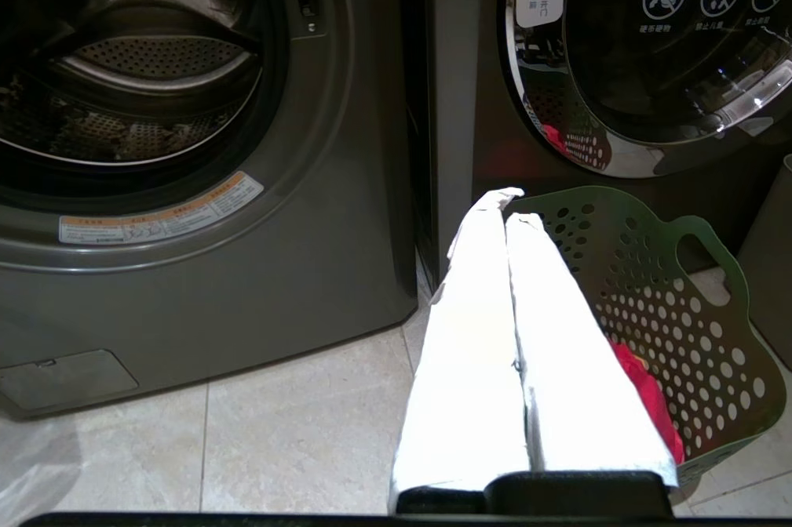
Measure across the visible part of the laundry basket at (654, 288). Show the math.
Real span: about 37.7 cm
Opposite edges: (590, 187), (751, 439)
Span in the image = sqrt((751 - 590)^2 + (439 - 187)^2) = 299 px
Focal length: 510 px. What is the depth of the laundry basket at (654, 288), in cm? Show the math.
Distance = focal length * real span / span in the image = 510 * 37.7 / 299 = 64.3 cm
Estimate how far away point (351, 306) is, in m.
0.833
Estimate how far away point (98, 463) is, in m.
0.751
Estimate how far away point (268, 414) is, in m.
0.810
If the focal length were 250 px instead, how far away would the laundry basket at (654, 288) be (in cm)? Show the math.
Distance = focal length * real span / span in the image = 250 * 37.7 / 299 = 31.5 cm
